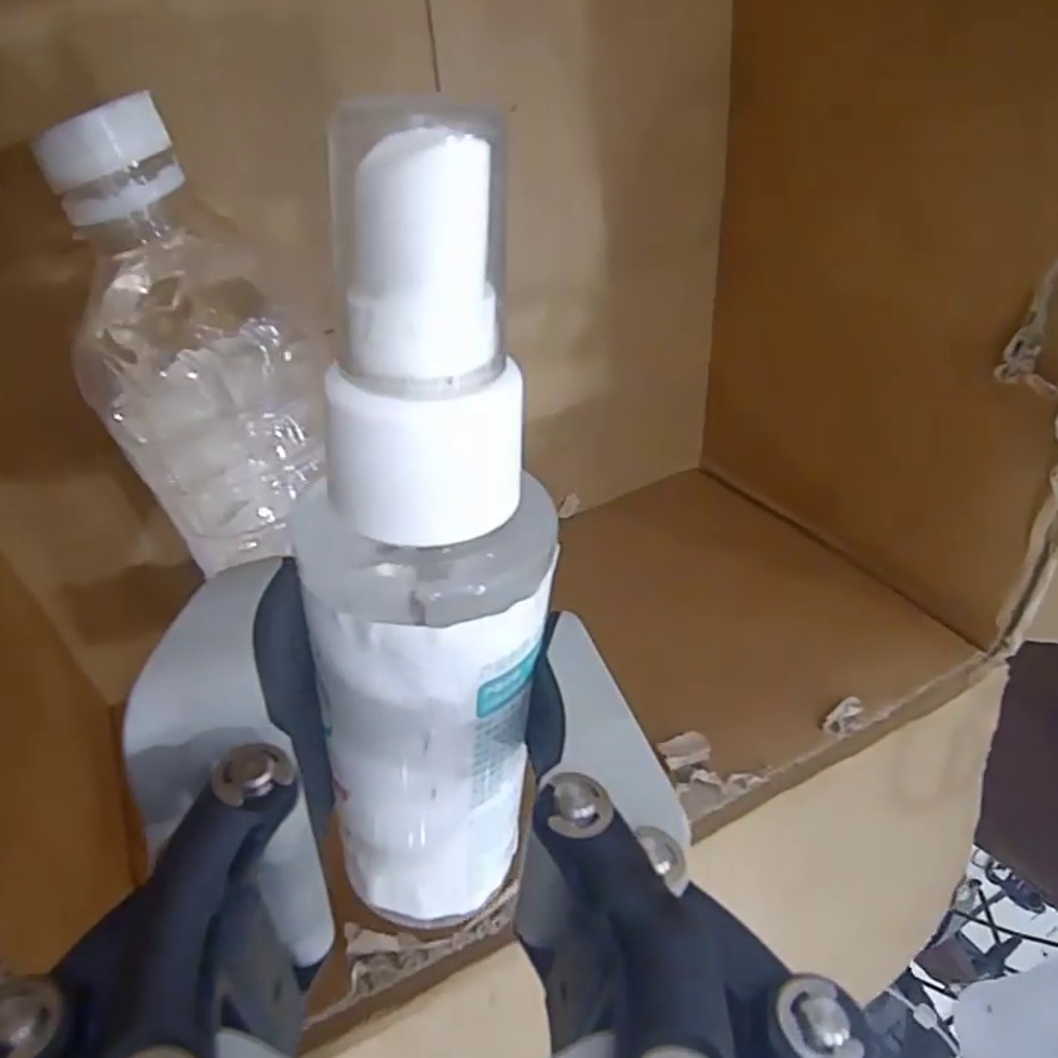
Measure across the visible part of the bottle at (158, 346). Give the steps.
Real size ≈ 5.7 cm
Edges: (86, 396), (259, 279)
Apparent size = √((259 - 86)² + (396 - 279)²) = 209 px
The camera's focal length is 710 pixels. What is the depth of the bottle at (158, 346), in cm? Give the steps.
Depth = focal length · real size / apparent size = 710 · 5.7 / 209 = 19.4 cm
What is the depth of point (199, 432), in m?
0.20
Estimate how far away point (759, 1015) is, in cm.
7.2
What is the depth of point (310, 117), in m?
0.20
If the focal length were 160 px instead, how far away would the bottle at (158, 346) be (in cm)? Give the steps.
Depth = focal length · real size / apparent size = 160 · 5.7 / 209 = 4.4 cm
